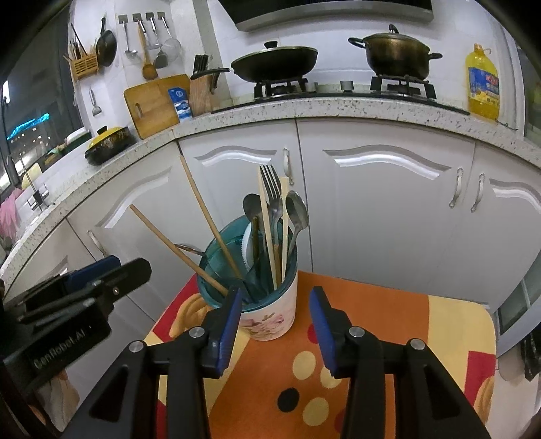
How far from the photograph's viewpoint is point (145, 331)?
2.067 feet

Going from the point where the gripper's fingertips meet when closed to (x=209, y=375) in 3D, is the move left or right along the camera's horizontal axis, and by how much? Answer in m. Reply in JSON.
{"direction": "left", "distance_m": 0.026}

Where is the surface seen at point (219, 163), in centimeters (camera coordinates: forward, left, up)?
(64.0, 17.5, 25.1)

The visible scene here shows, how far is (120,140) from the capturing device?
2.173ft

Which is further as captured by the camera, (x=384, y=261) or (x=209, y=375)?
(x=384, y=261)

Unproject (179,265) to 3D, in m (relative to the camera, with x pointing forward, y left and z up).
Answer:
(0.772, 0.373, -0.102)

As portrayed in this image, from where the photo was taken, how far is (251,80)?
59.5cm

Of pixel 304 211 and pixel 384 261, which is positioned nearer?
pixel 304 211

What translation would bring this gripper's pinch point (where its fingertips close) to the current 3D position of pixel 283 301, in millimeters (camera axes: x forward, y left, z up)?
(85, -11, -28)

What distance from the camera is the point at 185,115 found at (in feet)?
2.737

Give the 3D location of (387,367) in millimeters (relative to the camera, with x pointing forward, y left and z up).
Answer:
(64, -48, -53)

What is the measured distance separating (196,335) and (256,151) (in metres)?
0.555

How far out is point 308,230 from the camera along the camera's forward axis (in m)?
0.673

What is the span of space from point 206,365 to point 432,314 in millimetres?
334

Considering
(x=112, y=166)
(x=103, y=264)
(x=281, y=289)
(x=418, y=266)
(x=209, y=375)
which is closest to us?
(x=209, y=375)

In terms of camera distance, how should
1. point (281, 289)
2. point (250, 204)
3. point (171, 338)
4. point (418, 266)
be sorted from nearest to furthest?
1. point (281, 289)
2. point (250, 204)
3. point (171, 338)
4. point (418, 266)

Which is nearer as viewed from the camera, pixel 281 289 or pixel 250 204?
pixel 281 289

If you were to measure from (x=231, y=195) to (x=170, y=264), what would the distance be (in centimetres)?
35.4

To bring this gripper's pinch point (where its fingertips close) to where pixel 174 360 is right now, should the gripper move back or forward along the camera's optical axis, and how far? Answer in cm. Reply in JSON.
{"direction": "back", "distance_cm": 6.8}

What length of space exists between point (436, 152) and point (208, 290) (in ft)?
1.696

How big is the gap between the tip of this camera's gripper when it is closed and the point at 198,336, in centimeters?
6.2

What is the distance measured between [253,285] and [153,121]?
94.7 cm

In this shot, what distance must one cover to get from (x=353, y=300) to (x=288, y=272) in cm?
15.1

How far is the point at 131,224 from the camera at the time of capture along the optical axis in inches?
21.69

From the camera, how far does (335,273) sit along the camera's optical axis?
751 millimetres

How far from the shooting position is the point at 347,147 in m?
0.435

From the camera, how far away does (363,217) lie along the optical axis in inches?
21.24
